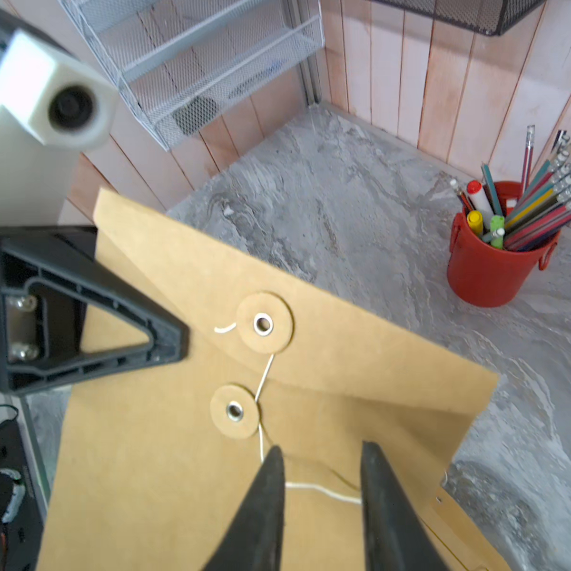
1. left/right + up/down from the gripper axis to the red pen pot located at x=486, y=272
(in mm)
The sideways and vertical offset from the gripper's axis to the red pen pot located at x=486, y=272 is 178 mm right and 64 mm down.
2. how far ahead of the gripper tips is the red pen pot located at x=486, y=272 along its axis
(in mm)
The fingertips would come level with the red pen pot located at x=486, y=272 after a forward move of 266 mm.
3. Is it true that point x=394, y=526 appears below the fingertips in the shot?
Yes.
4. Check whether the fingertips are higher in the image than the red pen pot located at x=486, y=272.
No.
